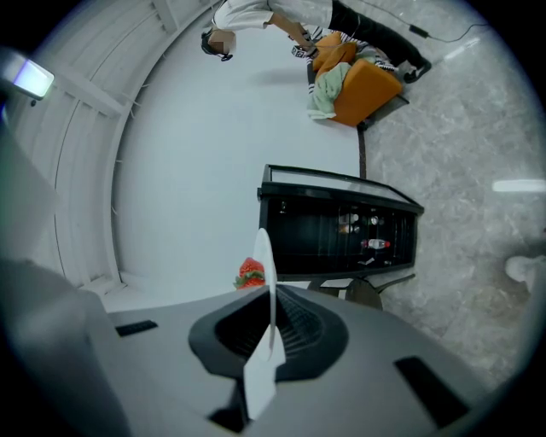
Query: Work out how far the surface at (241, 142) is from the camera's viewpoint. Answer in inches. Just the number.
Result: 37.1
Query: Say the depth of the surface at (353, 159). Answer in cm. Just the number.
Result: 109.5
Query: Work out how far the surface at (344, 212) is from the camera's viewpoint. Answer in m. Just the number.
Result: 0.737
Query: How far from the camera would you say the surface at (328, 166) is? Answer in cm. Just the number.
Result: 106.1
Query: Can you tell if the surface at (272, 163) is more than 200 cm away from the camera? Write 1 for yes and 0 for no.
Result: 0
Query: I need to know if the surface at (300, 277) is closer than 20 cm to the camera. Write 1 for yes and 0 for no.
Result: 0
